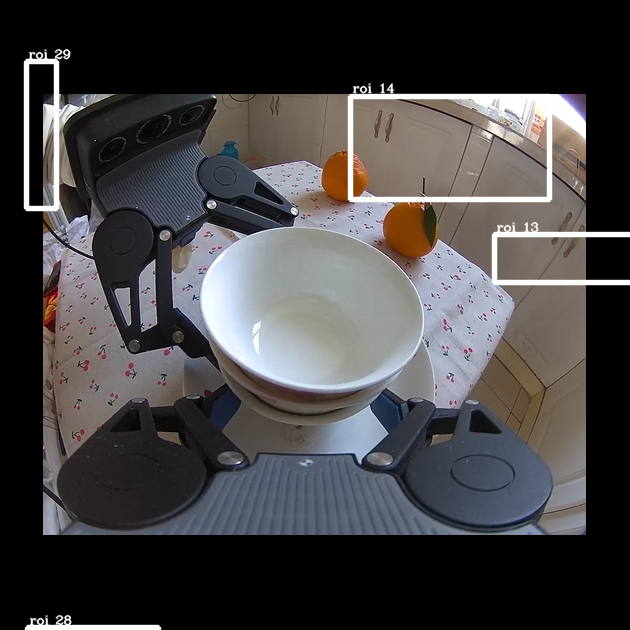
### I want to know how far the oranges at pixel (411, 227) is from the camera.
11.3 in

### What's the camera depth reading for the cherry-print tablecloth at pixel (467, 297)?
11.7 in

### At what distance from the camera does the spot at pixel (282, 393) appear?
3.4 in

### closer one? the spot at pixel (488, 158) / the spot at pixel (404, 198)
The spot at pixel (488, 158)

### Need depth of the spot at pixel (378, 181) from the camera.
39.0 in

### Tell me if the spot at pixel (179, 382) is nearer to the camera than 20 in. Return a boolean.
True

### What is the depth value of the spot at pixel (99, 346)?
8.1 in

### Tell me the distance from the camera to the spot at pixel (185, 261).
7.6 in

